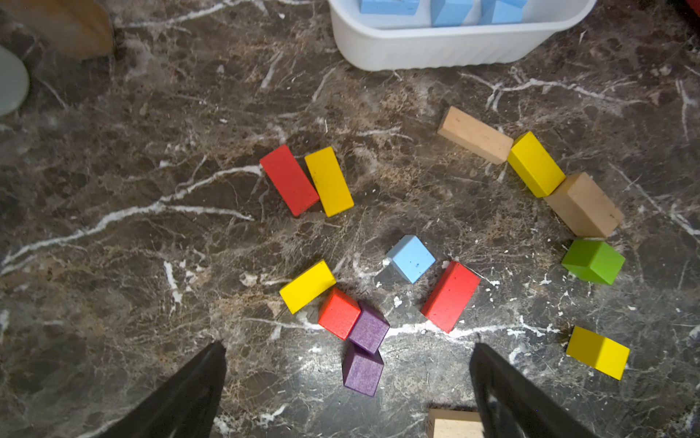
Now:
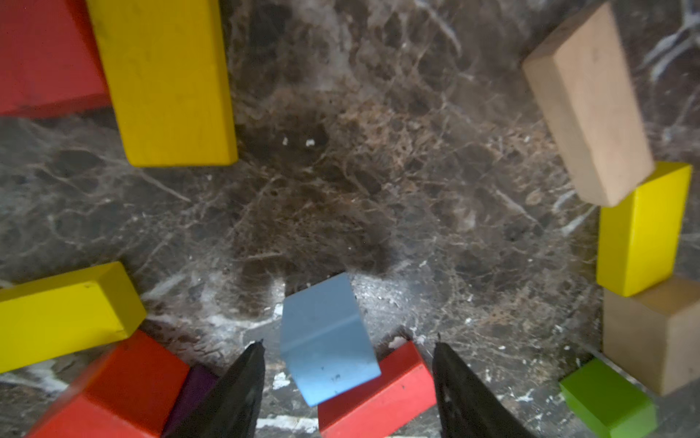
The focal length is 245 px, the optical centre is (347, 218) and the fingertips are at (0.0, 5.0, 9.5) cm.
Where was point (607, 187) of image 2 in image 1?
[497, 155]
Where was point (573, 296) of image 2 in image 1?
[529, 209]
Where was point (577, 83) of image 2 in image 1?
[456, 129]
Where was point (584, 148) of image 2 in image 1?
[476, 146]
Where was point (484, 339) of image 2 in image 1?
[492, 249]
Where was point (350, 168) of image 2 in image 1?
[391, 193]
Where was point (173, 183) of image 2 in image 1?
[334, 222]
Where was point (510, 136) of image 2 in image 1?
[447, 156]
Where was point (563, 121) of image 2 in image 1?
[462, 142]
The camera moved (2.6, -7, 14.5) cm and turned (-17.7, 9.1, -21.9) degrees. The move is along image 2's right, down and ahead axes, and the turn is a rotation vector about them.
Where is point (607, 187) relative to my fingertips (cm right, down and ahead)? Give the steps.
In image 1: (497, 155)
Lens distortion: small
Without the rotation = (497, 155) rotated by (17.7, -9.1, 21.9) degrees = (486, 134)
Parallax in x = 486 - 607 = -121 px
Pixels from centre = 486 - 347 = 139 px
Depth = (focal length * move right - pixels from centre * move ahead) / parallax = (245 * 2.6 - 139 * 14.5) / (-121) = (637 - 2015.5) / (-121) = -1378.5 / (-121) = 11.4 cm
Right of the camera = (x - centre x) * depth / focal length = (607 - 347) * 11.4 / 245 = 12.1 cm
Down from the camera = (y - centre y) * depth / focal length = (187 - 218) * 11.4 / 245 = -1.4 cm
Offset = (right, down, depth) - fingertips = (12.1, -1.4, 11.4) - (0.0, 5.0, 9.5) = (12.1, -6.4, 1.9) cm
Would closing now pinch that exact spot? no
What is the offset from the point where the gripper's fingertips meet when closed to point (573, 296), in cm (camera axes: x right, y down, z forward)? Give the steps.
In image 1: (529, 209)
Lens distortion: small
Without the rotation = (529, 209) rotated by (17.7, -9.1, 21.9) degrees = (482, 195)
Parallax in y = 195 - 296 = -101 px
Pixels from centre = 195 - 218 = -23 px
Depth = (focal length * move down - pixels from centre * move ahead) / parallax = (245 * (-7) - (-23) * 14.5) / (-101) = (-1715 - (-333.5)) / (-101) = -1381.5 / (-101) = 13.7 cm
Right of the camera ≈ 12.6 cm
Down from the camera ≈ 4.2 cm
Offset = (right, down, depth) - fingertips = (12.6, 4.2, 13.7) - (0.0, 5.0, 9.5) = (12.6, -0.8, 4.2) cm
Would closing now pinch that exact spot? no
